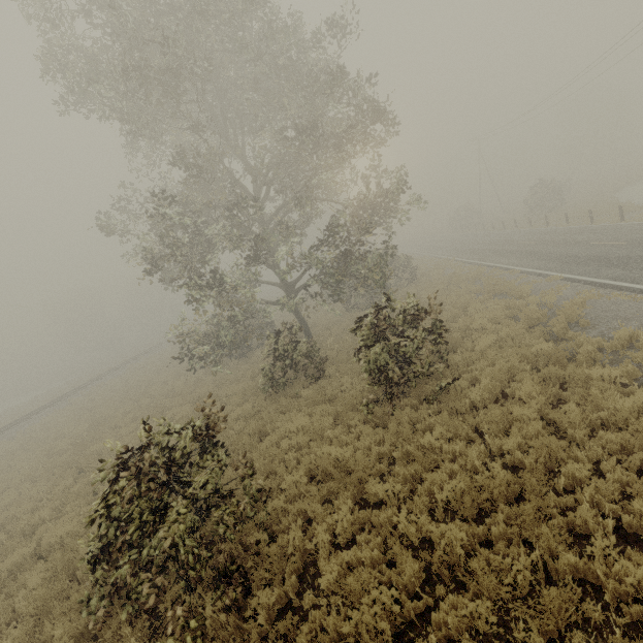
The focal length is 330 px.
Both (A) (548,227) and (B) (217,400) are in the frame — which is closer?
(B) (217,400)

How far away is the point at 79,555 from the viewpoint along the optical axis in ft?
25.6

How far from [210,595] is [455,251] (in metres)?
32.4

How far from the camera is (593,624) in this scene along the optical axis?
3.81 meters

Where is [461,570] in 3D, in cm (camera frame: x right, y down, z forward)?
(187, 332, 436)

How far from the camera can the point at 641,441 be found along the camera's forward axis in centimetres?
536

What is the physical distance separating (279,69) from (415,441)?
16663 mm

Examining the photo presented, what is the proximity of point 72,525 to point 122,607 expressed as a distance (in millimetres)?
4902

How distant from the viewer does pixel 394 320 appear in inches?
373

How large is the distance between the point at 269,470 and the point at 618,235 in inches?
802

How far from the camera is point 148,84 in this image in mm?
11949

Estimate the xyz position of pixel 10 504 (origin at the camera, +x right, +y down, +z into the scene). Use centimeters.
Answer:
(-1180, 695, 1266)

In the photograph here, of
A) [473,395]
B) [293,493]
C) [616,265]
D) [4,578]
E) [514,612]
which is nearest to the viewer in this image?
[514,612]

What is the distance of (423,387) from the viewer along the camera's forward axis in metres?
9.46

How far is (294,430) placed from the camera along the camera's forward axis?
32.2 feet

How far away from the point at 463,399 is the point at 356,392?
11.4ft

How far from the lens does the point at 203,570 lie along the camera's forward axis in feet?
16.3

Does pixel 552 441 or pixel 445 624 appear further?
pixel 552 441

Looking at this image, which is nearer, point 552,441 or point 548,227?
point 552,441

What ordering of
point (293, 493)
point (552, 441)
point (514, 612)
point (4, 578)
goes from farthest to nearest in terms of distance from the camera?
point (4, 578) → point (293, 493) → point (552, 441) → point (514, 612)

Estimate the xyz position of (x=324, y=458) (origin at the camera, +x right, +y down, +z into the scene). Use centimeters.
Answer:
(8, 318, 763)

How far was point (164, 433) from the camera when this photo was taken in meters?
6.22
